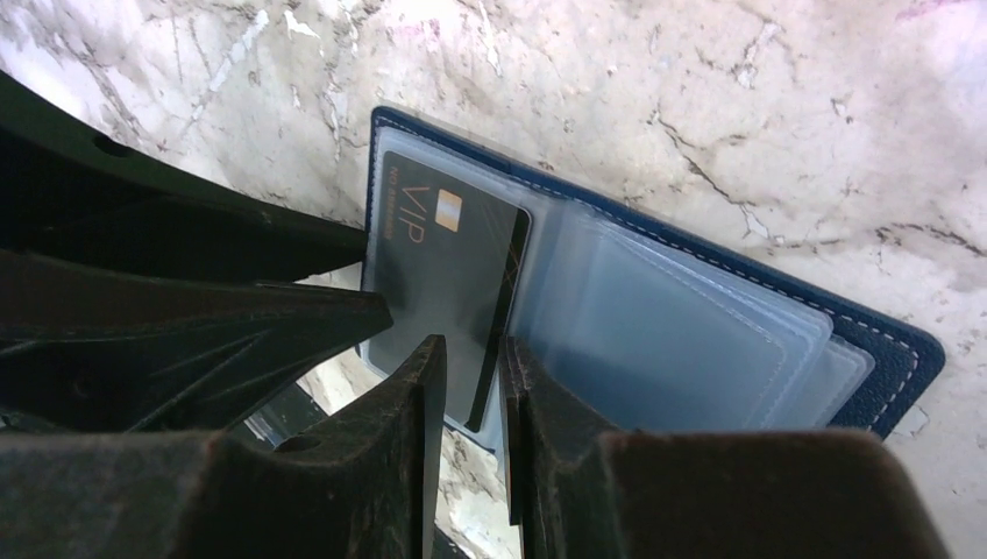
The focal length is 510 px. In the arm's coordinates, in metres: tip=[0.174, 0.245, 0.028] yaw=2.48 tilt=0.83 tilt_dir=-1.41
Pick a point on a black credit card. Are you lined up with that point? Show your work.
Black credit card: pixel (451, 230)
Spot straight below the gripper: (491, 335)
Error right in the image ~ -0.015 m
Error up in the image ~ 0.031 m
Image right, in the arm's axes = (cos(yaw), sin(yaw)) = (cos(2.48), sin(2.48)) = (-0.789, 0.614)
Image up, in the arm's axes = (-sin(yaw), cos(yaw)) = (-0.614, -0.789)
Move = error right * image right + error up * image up = -0.015 * (-0.789, 0.614) + 0.031 * (-0.614, -0.789) = (-0.007, -0.034) m
Goal = tip + move = (0.174, 0.245) + (-0.007, -0.034) = (0.167, 0.211) m
Distance to move = sqrt((-0.007)**2 + (-0.034)**2) = 0.035 m
Lined up (within 0.02 m)? 0.035 >= 0.02, so no
